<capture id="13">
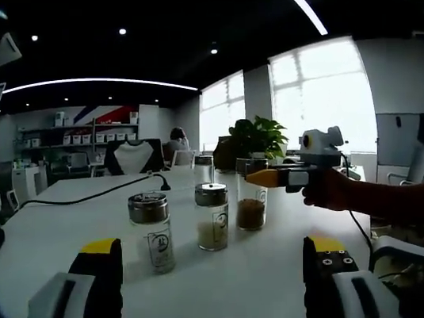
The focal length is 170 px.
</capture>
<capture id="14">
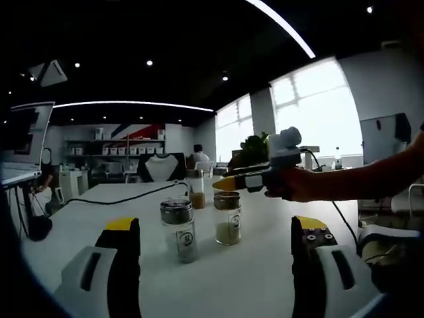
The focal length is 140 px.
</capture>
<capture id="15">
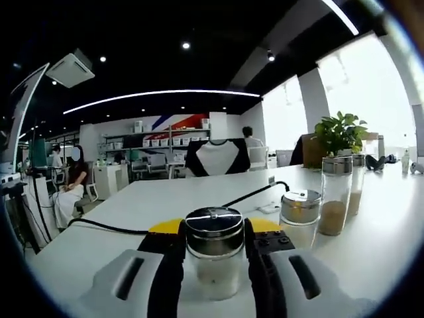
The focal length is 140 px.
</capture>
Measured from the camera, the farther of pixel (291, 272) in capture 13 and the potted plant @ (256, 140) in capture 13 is the potted plant @ (256, 140) in capture 13.
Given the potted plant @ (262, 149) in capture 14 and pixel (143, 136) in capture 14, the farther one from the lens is pixel (143, 136) in capture 14.
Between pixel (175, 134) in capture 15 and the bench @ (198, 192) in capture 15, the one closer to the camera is the bench @ (198, 192) in capture 15.
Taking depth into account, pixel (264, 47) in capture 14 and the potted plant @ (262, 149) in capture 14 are 88.4 in apart.
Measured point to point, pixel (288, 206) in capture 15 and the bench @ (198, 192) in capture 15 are 15.9 in apart.
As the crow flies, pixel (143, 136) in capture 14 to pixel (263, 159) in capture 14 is 188.0 in.
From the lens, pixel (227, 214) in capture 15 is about 3.9 in away.
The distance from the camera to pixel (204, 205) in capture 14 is 16.4 in.
